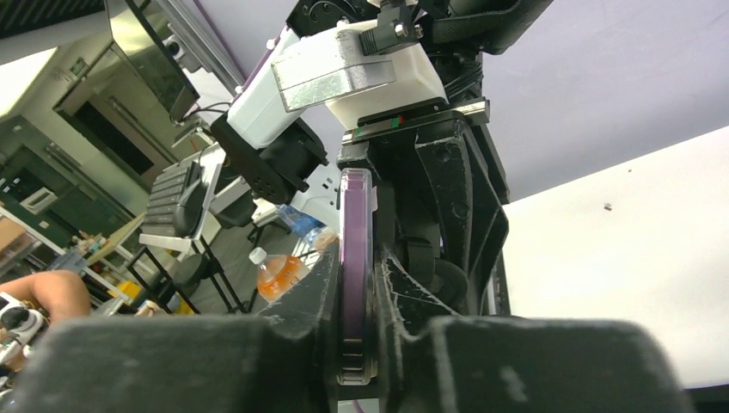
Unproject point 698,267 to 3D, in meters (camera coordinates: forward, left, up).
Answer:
(0.436, -0.397, -0.070)

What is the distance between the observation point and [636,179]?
0.577 m

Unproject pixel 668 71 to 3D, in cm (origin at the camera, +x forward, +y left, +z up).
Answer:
(57.3, -47.6, 21.2)

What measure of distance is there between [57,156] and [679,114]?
545.0cm

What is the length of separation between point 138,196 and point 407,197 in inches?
215.49

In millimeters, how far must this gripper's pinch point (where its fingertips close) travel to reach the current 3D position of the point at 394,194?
60

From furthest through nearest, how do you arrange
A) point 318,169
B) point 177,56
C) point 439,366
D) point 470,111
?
point 177,56, point 318,169, point 470,111, point 439,366

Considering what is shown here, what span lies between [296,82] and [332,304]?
103mm

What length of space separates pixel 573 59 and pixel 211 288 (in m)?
3.152

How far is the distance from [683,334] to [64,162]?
548.3cm

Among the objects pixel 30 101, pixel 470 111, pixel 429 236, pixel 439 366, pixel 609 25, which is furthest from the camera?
pixel 30 101

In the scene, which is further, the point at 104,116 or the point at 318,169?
the point at 104,116

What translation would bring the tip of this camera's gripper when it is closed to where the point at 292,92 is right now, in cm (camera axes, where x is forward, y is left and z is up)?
(0.7, 2.8, 6.5)

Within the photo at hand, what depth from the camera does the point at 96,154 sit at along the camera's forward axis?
448.4 centimetres

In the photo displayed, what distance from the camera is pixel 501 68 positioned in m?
0.617

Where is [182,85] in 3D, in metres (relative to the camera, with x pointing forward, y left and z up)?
(0.592, 0.288, 0.196)

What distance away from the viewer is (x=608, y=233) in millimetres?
538

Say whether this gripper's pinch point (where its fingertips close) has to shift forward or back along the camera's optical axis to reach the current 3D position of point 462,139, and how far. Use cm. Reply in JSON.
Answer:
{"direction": "forward", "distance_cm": 2.0}

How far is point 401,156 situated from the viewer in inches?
7.77

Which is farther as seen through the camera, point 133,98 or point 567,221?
point 133,98

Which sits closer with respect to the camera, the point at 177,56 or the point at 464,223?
the point at 464,223

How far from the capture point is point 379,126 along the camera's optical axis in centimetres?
19.5

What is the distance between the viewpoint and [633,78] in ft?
1.930

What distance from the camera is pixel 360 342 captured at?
4.15 inches

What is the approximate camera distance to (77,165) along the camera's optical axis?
4.359 metres

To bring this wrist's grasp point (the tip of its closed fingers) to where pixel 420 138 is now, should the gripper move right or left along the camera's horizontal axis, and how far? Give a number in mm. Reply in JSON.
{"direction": "right", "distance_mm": 29}

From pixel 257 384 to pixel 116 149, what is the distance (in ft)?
18.181
